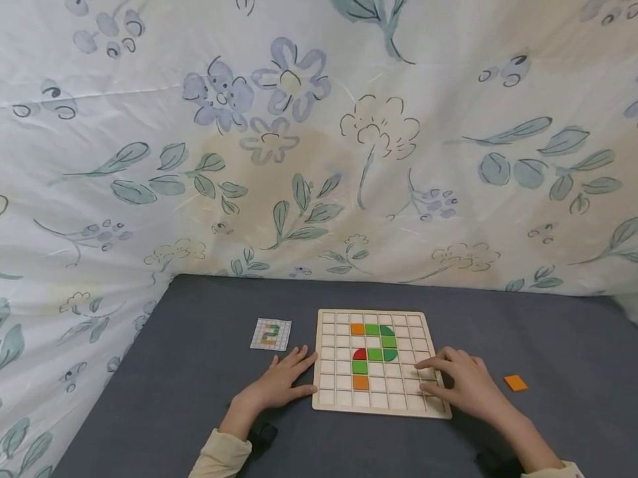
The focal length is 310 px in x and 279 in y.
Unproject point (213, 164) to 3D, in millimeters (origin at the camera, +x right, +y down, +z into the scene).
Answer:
(-178, -140, 515)

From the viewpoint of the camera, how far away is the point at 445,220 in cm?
58.4

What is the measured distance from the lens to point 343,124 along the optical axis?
467 mm

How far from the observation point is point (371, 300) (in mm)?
794

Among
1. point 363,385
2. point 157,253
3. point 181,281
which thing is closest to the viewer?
point 363,385

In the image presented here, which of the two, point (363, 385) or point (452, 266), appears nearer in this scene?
point (363, 385)

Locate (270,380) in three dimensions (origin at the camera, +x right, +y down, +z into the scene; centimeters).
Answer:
(-7.7, 25.0, 48.9)

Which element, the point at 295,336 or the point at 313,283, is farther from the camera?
the point at 313,283

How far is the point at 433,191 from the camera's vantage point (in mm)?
542

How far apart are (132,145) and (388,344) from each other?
0.577 m

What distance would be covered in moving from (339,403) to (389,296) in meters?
0.365

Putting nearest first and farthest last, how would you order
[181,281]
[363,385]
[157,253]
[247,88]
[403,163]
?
[247,88] → [403,163] → [363,385] → [157,253] → [181,281]

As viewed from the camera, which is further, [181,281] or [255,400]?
[181,281]

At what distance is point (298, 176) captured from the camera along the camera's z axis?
0.552m

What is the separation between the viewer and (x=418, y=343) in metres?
0.613

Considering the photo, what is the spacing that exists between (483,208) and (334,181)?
0.875 ft

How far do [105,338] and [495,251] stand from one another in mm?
772

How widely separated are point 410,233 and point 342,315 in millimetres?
241

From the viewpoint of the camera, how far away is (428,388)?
1.701 feet

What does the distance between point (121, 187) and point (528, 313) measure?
0.972 metres

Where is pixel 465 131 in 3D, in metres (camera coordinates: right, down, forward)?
(0.210, -0.171, 0.462)

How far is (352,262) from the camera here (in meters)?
0.682

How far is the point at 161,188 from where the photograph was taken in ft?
1.620
